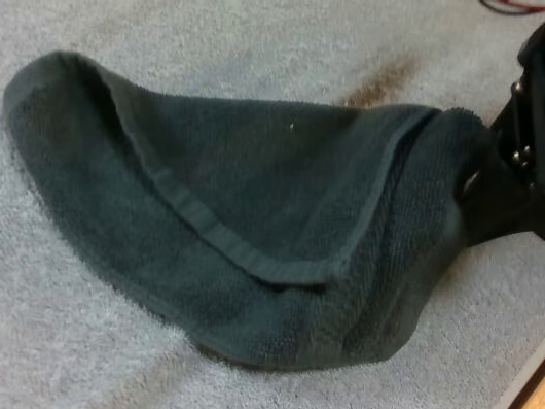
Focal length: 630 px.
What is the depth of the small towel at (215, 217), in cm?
31.2
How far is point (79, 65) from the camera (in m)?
0.329
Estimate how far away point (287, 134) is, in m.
0.358
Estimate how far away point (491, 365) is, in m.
0.357
